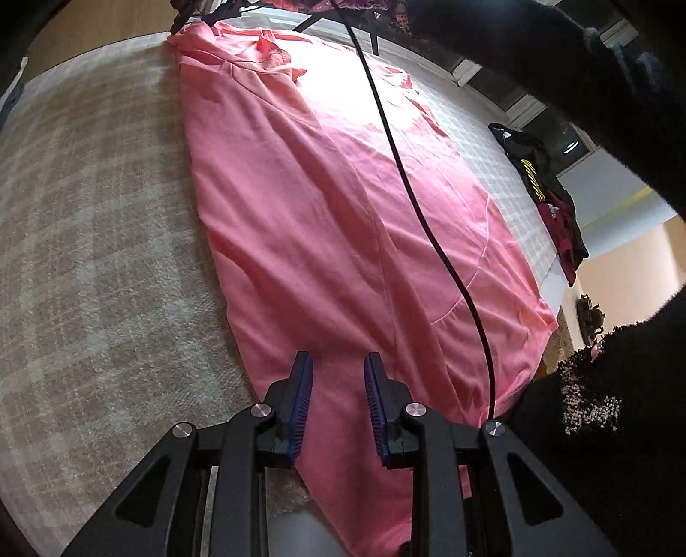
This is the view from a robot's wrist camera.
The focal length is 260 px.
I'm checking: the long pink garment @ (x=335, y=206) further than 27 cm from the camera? no
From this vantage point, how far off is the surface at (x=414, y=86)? approximately 41 cm
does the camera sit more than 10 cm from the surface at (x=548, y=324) yes
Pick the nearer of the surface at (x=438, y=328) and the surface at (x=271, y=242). the surface at (x=271, y=242)
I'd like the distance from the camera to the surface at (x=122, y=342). approximately 9 cm
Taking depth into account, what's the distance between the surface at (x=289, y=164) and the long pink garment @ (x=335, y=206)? approximately 4 cm
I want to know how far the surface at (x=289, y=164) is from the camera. approximately 16 cm
